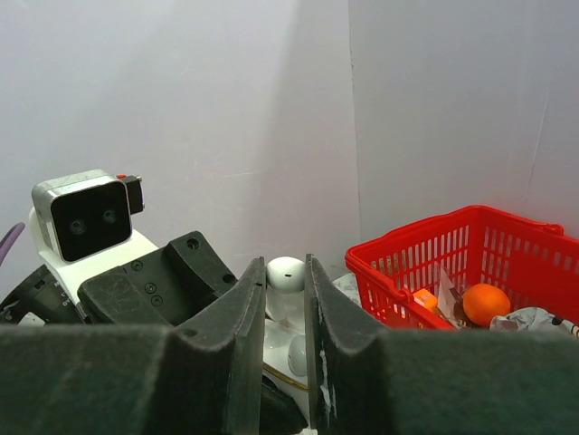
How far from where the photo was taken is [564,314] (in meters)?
0.563

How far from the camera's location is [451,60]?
2.097 feet

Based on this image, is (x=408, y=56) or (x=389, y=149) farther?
(x=389, y=149)

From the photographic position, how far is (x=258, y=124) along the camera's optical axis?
761mm

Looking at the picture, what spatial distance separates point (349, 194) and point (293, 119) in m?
0.266

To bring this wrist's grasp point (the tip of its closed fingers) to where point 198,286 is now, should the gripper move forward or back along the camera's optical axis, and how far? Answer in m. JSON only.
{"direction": "forward", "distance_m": 0.049}

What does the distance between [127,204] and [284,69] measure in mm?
634

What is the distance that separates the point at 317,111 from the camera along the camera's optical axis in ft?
2.710

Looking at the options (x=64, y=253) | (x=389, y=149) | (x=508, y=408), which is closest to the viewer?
(x=508, y=408)

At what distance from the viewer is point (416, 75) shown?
70.7 cm

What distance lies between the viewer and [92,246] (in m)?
0.201

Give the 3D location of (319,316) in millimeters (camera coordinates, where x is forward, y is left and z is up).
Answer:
(87, -7, -23)

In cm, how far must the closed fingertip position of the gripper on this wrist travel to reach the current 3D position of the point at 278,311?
2.1

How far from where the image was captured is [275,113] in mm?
775

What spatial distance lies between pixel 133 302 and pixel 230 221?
24.69 inches

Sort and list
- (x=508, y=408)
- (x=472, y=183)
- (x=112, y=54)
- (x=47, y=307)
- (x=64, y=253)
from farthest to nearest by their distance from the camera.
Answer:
(x=472, y=183)
(x=112, y=54)
(x=47, y=307)
(x=64, y=253)
(x=508, y=408)

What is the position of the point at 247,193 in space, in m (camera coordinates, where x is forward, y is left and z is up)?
(0.796, 0.095, 0.062)

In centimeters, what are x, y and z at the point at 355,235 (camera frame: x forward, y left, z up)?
(101.0, -18.8, -3.9)

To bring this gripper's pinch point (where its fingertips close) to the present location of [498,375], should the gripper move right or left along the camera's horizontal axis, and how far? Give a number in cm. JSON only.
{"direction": "right", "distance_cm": 2.0}

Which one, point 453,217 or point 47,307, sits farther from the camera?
point 453,217

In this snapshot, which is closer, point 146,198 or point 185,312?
point 185,312

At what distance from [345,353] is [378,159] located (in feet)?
2.848

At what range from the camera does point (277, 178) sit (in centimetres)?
82.4

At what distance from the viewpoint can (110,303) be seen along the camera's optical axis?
16.8cm

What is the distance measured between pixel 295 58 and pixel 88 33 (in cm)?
39.1

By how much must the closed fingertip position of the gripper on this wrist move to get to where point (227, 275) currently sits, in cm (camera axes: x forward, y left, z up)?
(5.5, 3.4, -1.2)

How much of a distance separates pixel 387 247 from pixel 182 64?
0.498m
